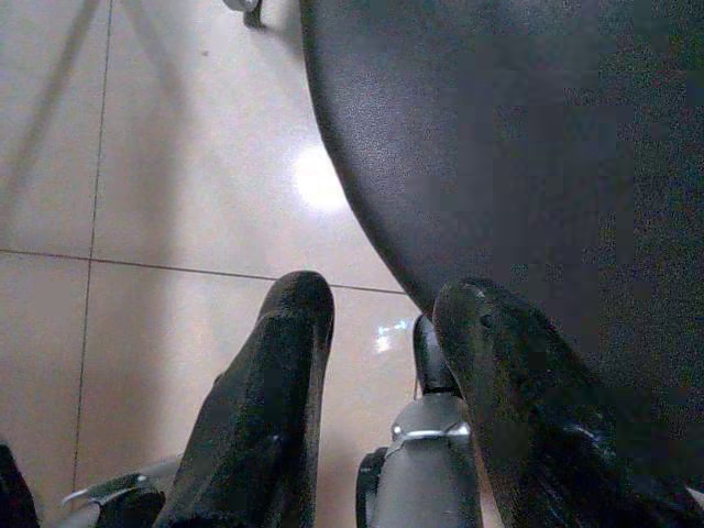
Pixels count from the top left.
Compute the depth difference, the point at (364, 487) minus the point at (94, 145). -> Around -43.6 cm.
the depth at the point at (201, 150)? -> Around 71.8 cm.
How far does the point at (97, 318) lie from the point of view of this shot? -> Around 75.4 cm.
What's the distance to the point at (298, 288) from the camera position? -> Around 8.8 cm.
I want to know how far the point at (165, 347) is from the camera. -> Around 71.5 cm.
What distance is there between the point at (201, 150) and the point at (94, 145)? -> Around 20.0 cm.
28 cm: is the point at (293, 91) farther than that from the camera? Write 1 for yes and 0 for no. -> 1
